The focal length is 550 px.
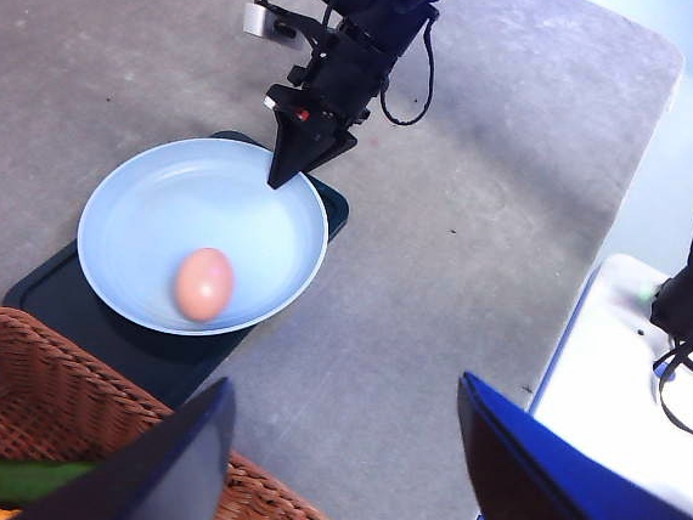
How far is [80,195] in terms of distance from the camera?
507 mm

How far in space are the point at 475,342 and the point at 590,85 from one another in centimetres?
42.8

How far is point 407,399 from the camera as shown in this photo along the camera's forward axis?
438 mm

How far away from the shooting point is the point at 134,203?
0.493 m

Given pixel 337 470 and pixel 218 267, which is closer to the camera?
pixel 337 470

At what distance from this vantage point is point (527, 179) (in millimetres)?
597

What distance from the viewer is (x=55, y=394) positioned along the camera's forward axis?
37.8 centimetres

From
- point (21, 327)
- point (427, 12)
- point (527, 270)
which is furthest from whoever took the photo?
point (527, 270)

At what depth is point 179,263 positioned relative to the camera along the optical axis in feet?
1.546

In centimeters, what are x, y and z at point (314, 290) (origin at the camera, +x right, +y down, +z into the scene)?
(-2.8, 2.7, 48.3)

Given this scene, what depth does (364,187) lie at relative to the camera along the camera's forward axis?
1.833ft

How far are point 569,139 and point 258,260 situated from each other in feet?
1.313

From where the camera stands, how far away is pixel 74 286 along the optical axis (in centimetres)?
45.1

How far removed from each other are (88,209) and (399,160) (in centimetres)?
30.4

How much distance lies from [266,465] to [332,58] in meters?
0.317

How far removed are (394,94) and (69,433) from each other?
0.479 metres

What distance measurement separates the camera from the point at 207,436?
0.102 meters

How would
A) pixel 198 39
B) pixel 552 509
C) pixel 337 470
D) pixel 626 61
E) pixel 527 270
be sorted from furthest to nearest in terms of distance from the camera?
pixel 626 61 → pixel 198 39 → pixel 527 270 → pixel 337 470 → pixel 552 509

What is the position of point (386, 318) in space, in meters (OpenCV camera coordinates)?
(0.034, 0.051, 0.476)

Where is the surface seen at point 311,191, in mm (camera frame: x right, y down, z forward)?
(-32, -63, 502)

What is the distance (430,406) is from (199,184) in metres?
0.290

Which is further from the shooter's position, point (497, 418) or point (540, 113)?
point (540, 113)

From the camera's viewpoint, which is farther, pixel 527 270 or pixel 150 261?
pixel 527 270
